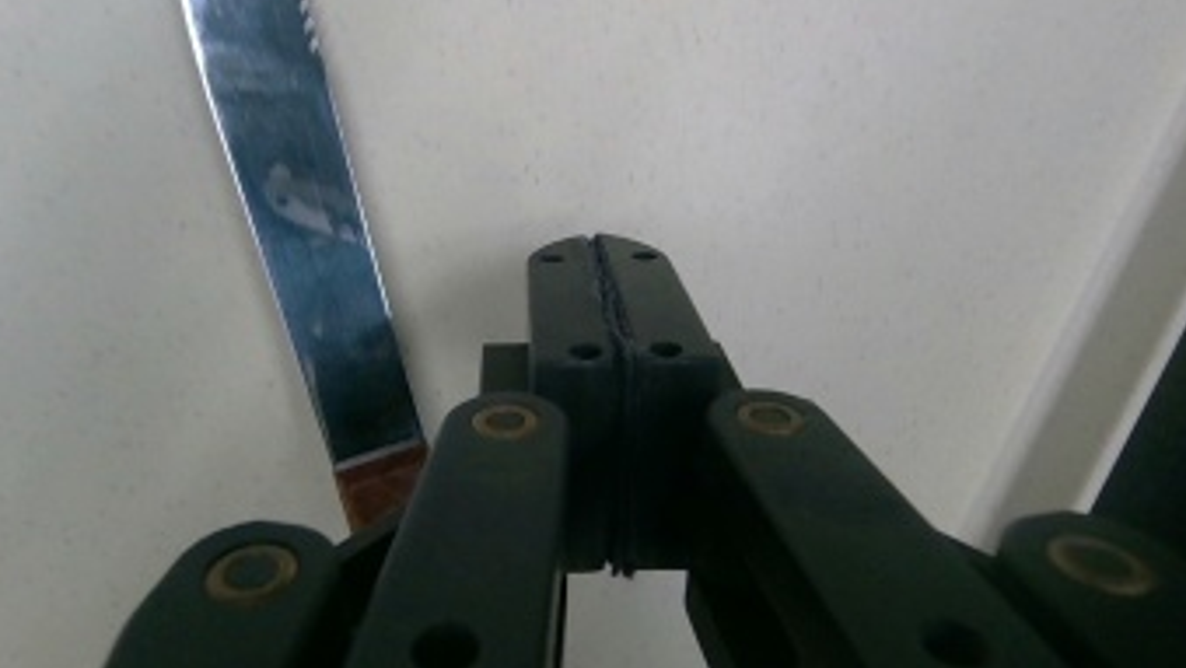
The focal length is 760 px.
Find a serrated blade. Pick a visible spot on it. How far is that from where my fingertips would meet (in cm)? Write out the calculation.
Where the fingertips would meet: pixel (606, 346), depth ≈ 11.2 cm
Serrated blade: pixel (253, 29), depth ≈ 10.1 cm
Forward = object depth − fingertip depth = 10.1 − 11.2 = -1.1 cm
Right of the fingertips ≈ -4.8 cm
Down from the fingertips ≈ -4.3 cm
Distance = √(forward² + right² + down²) = √((-1.1)² + (-4.8)² + (-4.3)²) = 6.5 cm
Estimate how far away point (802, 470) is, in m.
0.067
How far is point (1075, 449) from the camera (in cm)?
12.4
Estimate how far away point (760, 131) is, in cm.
11.9
